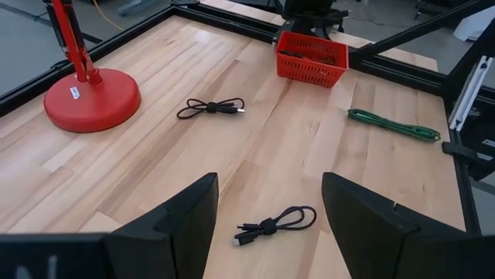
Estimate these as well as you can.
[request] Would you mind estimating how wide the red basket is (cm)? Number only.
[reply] 15.5
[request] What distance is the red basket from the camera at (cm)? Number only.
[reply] 52.7
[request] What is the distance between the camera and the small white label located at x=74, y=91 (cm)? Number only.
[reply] 42.5
